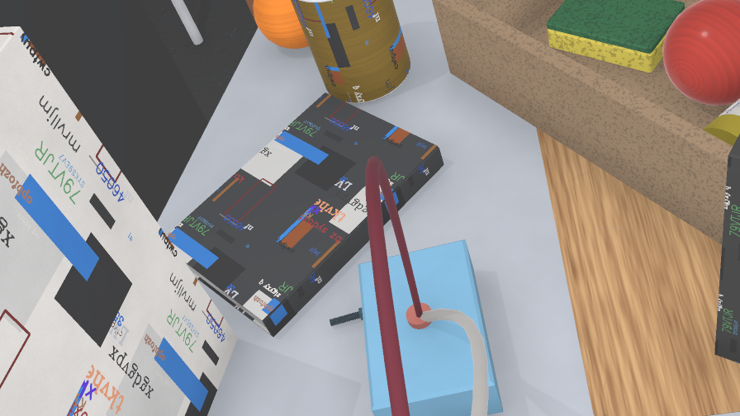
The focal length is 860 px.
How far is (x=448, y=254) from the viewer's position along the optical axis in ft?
1.752

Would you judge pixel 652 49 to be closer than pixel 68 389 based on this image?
No

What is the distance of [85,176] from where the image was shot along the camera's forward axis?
0.430m

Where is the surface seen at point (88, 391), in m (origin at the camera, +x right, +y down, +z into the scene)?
(-0.143, 0.093, 0.438)

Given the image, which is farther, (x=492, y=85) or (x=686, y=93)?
(x=492, y=85)

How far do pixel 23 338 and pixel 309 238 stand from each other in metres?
0.235

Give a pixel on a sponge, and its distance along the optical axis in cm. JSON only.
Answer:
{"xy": [614, 30], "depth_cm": 63.7}

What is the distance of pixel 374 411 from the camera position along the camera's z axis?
0.481 metres

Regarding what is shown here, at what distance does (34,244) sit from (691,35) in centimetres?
41.6

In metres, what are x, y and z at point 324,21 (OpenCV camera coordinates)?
(-0.034, -0.138, 0.636)

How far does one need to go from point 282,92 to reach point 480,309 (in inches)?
12.21

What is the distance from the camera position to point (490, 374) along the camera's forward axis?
474 mm

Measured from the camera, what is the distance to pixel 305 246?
0.591m

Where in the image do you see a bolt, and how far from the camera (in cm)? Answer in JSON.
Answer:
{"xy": [347, 318], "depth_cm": 56.0}

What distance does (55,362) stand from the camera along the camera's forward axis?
415mm

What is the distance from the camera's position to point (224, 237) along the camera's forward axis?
0.616 metres

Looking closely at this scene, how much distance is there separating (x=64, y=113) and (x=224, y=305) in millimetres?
223

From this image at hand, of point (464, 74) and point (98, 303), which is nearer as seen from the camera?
point (98, 303)

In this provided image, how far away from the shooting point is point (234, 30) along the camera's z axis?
2349mm

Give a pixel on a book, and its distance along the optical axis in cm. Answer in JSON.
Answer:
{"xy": [299, 210], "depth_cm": 61.5}
